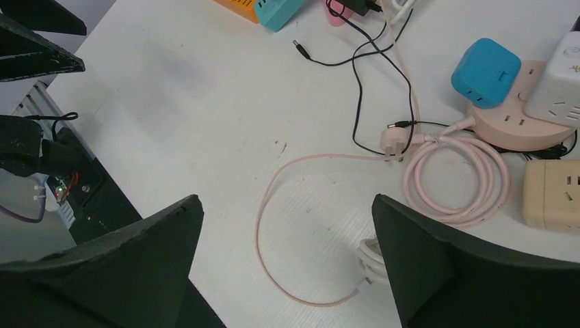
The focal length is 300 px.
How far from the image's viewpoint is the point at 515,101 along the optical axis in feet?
0.978

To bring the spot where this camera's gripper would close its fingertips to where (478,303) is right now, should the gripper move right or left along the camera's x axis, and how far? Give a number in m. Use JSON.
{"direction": "right", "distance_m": 0.045}

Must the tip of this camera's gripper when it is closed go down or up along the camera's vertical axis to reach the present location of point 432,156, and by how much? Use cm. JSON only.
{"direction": "up", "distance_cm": 3.0}

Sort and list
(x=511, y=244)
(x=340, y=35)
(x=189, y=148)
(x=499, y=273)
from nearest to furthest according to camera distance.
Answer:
(x=499, y=273) < (x=511, y=244) < (x=340, y=35) < (x=189, y=148)

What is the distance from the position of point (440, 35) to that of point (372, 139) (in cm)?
16.6

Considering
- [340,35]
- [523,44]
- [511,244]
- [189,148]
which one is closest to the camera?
[511,244]

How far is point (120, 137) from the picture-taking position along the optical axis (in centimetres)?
55.7

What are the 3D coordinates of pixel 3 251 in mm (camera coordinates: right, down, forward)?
(-580, 172, 592)

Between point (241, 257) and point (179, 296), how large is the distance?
0.964ft

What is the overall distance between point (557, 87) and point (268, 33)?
1.298 ft

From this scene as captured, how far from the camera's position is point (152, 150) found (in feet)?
1.701

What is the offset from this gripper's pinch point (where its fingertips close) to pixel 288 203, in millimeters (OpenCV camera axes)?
(-1, 33, 251)

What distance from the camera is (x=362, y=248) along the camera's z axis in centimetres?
32.0

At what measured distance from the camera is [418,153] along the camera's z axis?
33.5cm

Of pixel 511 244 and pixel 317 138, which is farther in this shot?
pixel 317 138

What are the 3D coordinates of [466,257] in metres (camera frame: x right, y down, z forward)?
(0.043, 0.023, 0.072)

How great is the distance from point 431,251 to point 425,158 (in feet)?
0.916

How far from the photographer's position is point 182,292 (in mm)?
122

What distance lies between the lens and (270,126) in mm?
444

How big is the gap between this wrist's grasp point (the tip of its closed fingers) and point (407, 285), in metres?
0.066

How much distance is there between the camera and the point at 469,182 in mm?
330

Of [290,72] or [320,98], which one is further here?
[290,72]

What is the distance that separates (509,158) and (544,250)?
9.8cm

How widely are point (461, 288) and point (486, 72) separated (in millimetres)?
303

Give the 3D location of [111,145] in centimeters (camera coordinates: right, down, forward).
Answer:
(-34.2, -4.0, 56.0)

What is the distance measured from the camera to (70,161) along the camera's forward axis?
550mm

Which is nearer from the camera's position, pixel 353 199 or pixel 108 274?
pixel 108 274
